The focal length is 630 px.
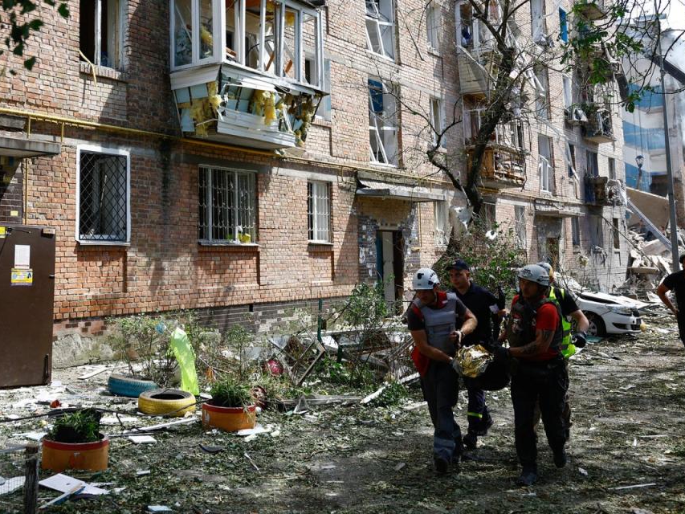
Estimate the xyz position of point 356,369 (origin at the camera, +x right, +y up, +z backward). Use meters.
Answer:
(0.20, -1.66, -9.19)

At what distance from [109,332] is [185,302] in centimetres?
168

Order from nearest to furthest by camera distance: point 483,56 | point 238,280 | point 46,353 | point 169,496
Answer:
point 169,496 < point 46,353 < point 238,280 < point 483,56

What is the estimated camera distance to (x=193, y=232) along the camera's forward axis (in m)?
12.5

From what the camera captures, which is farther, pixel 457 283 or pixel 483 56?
pixel 483 56

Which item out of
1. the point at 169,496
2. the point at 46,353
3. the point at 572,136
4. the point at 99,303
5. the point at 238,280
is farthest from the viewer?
the point at 572,136

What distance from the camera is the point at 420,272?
551 cm

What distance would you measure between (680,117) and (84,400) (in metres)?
44.1

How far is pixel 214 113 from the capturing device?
38.4 ft

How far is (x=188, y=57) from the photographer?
12266 millimetres

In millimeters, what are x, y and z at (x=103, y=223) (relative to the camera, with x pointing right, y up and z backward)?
(-4283, 597, -11318)

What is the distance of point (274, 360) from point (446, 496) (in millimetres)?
4788

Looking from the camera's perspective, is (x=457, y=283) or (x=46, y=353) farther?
(x=46, y=353)

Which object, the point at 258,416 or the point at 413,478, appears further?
the point at 258,416

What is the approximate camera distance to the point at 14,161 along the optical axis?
9.80 meters

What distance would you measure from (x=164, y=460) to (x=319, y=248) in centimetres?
974

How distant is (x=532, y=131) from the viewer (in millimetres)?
23500

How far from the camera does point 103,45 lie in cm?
1184

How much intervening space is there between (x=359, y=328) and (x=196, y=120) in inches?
209

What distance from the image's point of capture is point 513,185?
67.0 feet

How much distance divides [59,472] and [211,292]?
25.1 feet

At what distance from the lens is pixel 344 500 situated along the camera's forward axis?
484 cm

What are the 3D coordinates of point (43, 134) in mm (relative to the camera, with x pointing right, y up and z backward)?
(-4871, 1998, -10331)
